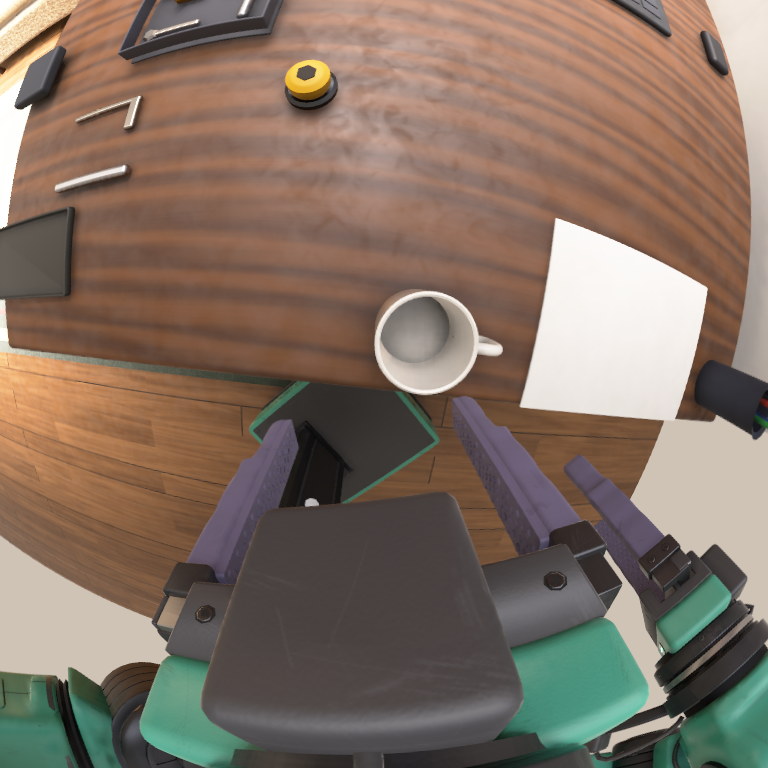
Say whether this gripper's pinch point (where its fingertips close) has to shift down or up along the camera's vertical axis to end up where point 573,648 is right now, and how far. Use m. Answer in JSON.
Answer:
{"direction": "down", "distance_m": 0.021}

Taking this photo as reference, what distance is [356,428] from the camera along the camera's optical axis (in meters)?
0.95

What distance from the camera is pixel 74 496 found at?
4.291ft

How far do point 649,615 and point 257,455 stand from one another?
0.691ft

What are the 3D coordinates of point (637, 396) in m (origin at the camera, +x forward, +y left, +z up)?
(0.404, -0.384, -0.019)

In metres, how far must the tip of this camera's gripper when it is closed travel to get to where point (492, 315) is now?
0.25

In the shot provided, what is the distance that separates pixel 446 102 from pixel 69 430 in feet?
6.57

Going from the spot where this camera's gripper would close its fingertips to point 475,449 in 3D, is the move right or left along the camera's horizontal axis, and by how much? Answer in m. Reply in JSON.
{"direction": "right", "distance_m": 0.042}

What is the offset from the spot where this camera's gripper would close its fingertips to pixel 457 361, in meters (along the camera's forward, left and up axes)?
(0.144, -0.075, 0.042)

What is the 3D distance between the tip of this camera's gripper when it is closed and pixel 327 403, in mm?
769

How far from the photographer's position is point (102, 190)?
10.92 inches

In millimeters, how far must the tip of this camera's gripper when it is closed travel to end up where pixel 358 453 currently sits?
833

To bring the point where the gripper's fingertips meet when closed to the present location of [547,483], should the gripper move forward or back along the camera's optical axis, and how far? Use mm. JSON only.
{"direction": "back", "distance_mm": 77}

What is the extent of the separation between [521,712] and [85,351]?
56.2 cm

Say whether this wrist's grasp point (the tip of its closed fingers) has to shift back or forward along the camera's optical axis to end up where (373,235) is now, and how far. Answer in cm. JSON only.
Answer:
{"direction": "forward", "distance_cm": 16.2}

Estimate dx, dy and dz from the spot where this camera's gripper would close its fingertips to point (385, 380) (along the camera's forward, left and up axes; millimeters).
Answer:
(215, -7, 24)

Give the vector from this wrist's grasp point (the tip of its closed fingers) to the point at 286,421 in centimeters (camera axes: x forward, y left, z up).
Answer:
(-0.6, 4.3, 0.1)

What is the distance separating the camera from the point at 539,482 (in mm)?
91

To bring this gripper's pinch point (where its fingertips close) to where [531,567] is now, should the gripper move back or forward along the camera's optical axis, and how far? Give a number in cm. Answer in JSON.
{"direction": "back", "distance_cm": 11.4}

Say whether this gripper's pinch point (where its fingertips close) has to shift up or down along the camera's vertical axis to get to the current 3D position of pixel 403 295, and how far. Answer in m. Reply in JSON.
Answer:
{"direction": "up", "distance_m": 0.097}
